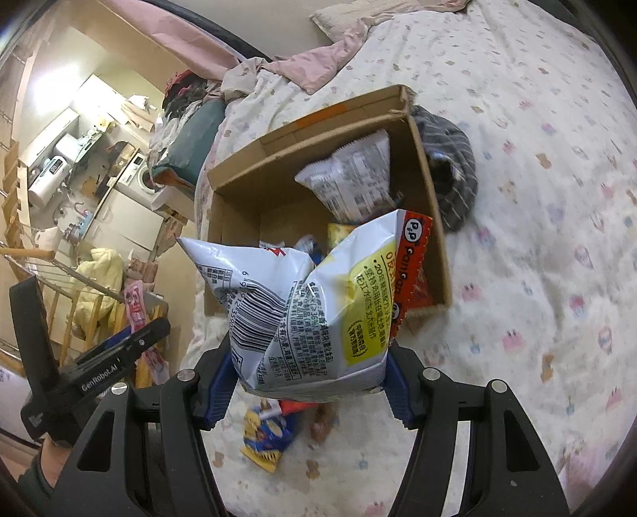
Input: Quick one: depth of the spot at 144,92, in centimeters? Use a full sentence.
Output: As far as I can tell, the spot at 144,92 is 200.7 cm from the camera.
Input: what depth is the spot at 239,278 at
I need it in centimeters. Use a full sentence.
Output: In camera coordinates, the spot at 239,278 has a depth of 8.2 cm.
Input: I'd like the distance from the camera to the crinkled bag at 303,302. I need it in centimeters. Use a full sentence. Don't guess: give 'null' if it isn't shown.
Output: Relative to the camera, the crinkled bag at 303,302 sits at a depth of 7.7 cm.
